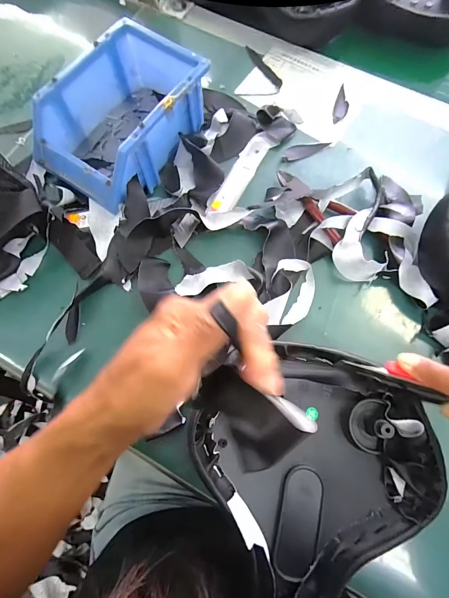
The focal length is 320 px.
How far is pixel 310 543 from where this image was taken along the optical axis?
233mm

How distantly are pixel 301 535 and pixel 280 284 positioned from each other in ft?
0.692

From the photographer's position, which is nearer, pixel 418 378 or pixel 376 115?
pixel 418 378

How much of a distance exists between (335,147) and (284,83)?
0.115 meters

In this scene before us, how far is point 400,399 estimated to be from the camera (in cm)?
25.5

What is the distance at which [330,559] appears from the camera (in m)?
0.226

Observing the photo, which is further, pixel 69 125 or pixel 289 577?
pixel 69 125

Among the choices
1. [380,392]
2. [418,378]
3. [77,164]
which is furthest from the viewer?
[77,164]

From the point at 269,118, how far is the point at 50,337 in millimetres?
350

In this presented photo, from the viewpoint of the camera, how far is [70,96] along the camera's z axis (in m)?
0.338

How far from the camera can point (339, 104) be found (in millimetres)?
405

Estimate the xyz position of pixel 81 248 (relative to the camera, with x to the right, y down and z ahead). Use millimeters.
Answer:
(-152, -54, 338)

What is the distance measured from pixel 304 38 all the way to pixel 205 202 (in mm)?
334

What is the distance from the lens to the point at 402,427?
0.745 ft

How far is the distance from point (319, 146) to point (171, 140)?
0.181 meters

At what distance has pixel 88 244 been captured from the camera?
34.1cm

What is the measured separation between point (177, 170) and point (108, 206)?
0.309 ft

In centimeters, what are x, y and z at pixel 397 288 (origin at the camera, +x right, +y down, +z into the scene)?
(18.1, -1.1, 33.2)

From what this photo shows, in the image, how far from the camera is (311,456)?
25.1cm

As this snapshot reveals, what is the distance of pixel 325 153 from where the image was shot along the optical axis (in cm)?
39.1

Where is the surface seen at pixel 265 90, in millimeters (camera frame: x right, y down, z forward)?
(54, -273, 414)

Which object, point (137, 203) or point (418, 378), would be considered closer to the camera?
point (418, 378)

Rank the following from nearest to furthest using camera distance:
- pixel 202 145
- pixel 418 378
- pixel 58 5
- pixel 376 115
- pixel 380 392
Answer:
pixel 418 378, pixel 380 392, pixel 202 145, pixel 376 115, pixel 58 5
